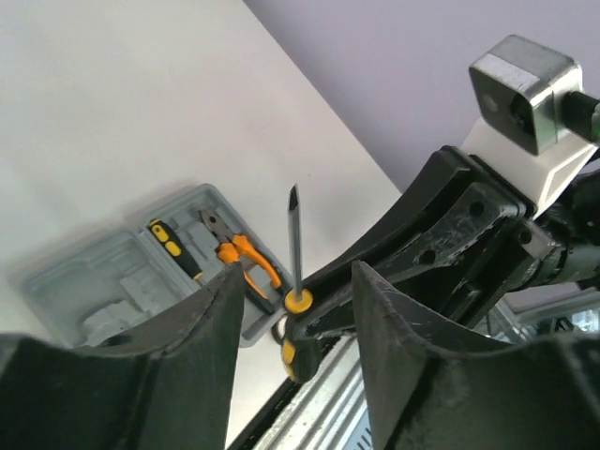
- How far does the camera sit from point <182, 222>? Use a full sentence.
- The distance between the camera and point <182, 222> comes out to 46.4 cm.
- Is point <261, 77> nearer than 100 cm to the camera or not? (Y/N)
- Y
- i need the depth for point <324, 322>
Use a full sentence.
- The depth of point <324, 322> is 19.6 cm.
- Is point <494, 176> nearer the camera than point <574, 42> is? (Y/N)
- Y
- Which of point <446, 273> and point <380, 347> is at the greater distance from the camera? Use a full sentence.
- Comparing how far point <446, 273> and point <380, 347> are from the camera, the farther is point <446, 273>.
